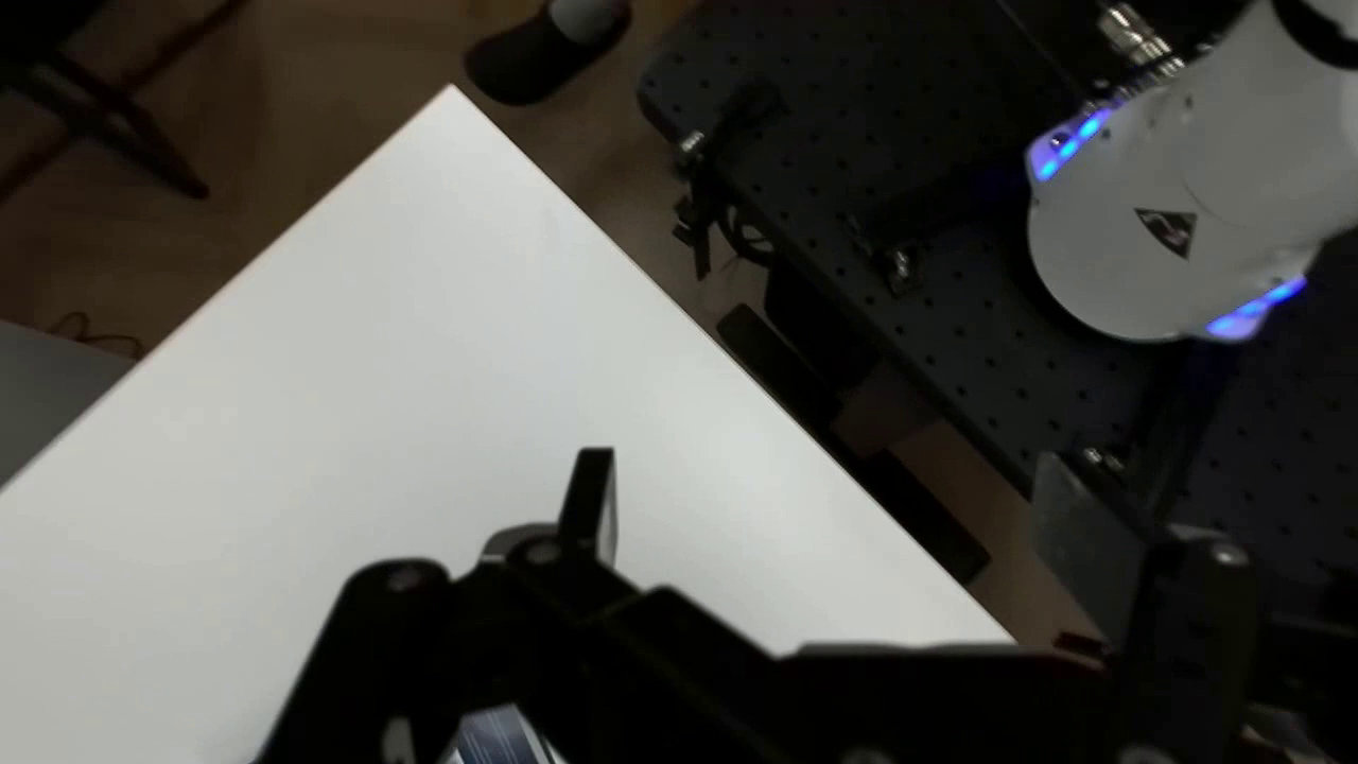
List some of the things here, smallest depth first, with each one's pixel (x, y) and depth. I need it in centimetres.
1. black metal clamp: [894, 233], 57.6 cm
2. black metal clamp: [753, 101], 61.3 cm
3. black shoe: [524, 64], 126.3 cm
4. black chair: [32, 32], 143.3 cm

